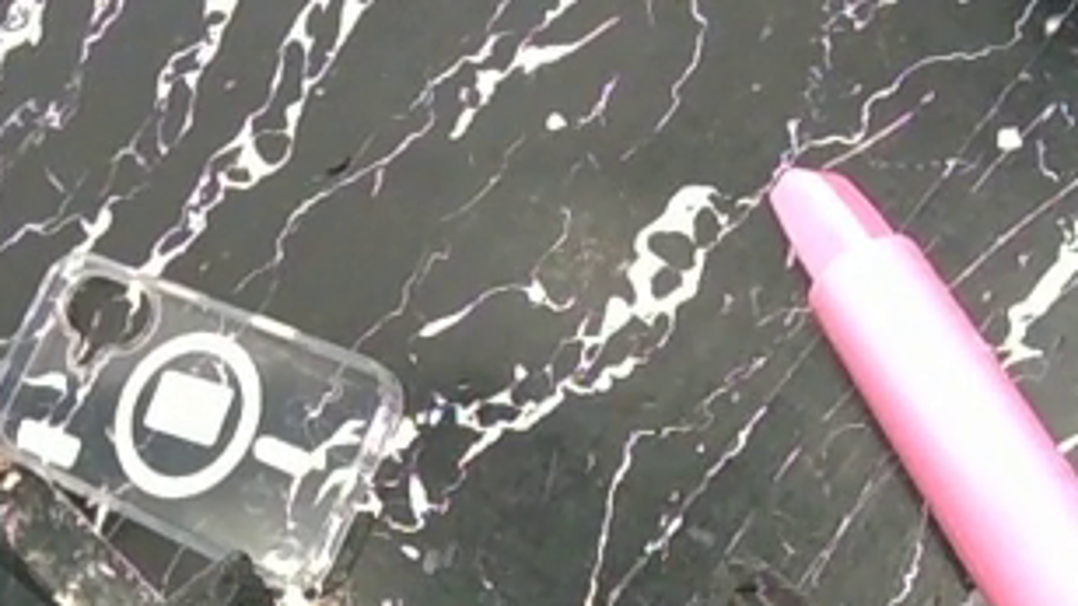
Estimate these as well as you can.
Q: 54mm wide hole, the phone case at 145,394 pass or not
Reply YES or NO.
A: NO
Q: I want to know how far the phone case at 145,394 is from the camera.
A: roughly 0.464m
